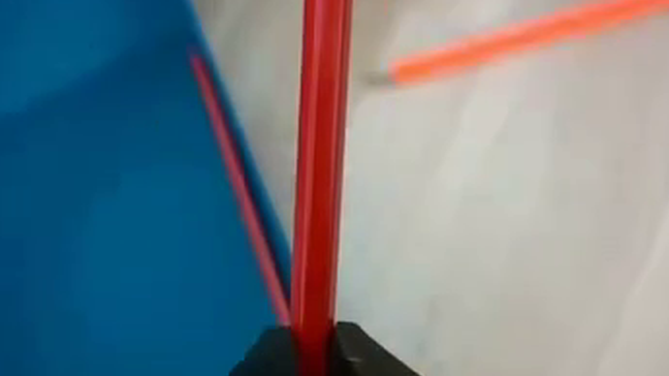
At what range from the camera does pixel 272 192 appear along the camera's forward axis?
0.988 ft

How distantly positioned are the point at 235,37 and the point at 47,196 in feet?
0.423

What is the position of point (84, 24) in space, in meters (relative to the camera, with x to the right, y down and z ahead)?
(-0.128, -0.084, 0.316)

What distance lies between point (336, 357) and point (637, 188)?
0.231 meters

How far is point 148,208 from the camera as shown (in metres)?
0.306

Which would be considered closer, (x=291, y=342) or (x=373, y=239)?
(x=291, y=342)

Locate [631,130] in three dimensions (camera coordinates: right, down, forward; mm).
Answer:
(126, -23, 291)

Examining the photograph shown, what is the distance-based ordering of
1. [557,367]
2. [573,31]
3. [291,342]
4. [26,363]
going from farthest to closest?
[573,31] → [26,363] → [557,367] → [291,342]

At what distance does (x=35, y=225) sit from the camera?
1.015 ft

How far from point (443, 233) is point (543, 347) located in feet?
0.206

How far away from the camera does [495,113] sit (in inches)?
11.87

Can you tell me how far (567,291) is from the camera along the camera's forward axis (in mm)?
271

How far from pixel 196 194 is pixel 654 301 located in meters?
0.204

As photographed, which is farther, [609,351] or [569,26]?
[569,26]

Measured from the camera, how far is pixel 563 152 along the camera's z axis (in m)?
0.292

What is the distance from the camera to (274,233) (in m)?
0.287

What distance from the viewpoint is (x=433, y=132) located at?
302mm

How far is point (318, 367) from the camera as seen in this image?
9.5cm

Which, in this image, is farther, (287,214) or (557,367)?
(287,214)

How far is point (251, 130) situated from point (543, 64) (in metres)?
0.138

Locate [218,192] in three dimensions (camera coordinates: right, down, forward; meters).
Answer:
(-0.058, 0.002, 0.305)

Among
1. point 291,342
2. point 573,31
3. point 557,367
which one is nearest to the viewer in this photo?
point 291,342

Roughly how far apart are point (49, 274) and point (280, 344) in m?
0.247
